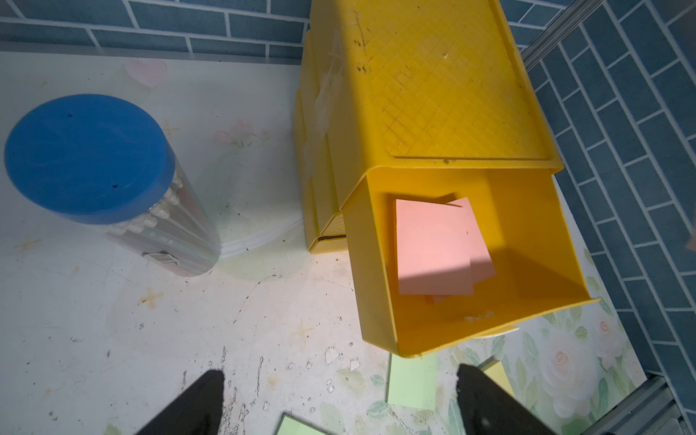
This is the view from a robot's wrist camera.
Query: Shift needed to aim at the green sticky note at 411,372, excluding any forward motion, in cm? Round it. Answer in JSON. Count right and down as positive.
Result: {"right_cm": 10, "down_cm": 24}
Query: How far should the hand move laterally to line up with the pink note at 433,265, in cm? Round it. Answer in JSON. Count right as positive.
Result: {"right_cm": 8}
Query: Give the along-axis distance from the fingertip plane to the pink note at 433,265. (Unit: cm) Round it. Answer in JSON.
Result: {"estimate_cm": 11}
